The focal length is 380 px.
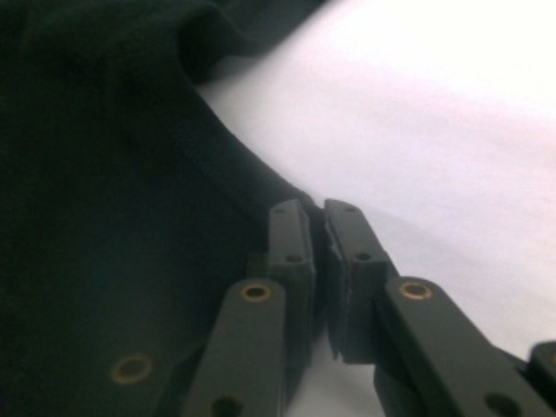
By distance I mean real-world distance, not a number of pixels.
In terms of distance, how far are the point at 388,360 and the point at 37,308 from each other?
0.10m

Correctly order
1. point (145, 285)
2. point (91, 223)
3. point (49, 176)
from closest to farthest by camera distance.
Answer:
point (145, 285), point (91, 223), point (49, 176)

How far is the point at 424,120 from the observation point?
5.87 inches

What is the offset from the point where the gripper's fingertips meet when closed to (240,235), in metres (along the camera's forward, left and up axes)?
(0.008, 0.020, -0.002)

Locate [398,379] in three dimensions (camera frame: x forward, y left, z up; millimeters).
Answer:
(64, -20, -29)

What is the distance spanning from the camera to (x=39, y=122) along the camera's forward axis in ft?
0.55

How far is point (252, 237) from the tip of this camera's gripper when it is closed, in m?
0.02

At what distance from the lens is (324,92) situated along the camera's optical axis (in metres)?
0.16

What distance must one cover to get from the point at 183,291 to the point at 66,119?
0.11 meters

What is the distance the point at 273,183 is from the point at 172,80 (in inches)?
2.51

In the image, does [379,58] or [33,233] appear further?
[379,58]

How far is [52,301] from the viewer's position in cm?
11.5

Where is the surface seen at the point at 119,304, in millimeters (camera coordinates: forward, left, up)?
(111, 47, -28)

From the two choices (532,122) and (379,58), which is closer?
(532,122)

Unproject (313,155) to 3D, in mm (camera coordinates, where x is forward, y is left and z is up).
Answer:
(149, -14, 21)

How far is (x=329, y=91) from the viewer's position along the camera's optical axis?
16.1cm

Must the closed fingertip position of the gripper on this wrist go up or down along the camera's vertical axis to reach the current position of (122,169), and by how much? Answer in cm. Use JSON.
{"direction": "up", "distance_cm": 2.2}

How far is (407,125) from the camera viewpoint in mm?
149

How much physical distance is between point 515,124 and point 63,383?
0.564 ft

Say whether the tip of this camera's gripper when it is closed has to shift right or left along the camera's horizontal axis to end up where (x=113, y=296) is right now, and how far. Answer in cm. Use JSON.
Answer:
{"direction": "left", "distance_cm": 5.8}

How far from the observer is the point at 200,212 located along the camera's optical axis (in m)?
0.13

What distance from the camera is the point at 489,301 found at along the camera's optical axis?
0.12 meters

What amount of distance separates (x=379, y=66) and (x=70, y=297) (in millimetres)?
148

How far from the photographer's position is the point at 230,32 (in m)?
0.17

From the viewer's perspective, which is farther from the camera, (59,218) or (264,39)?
(264,39)

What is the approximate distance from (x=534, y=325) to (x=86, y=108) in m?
0.19

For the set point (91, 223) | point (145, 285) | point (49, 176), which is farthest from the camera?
point (49, 176)
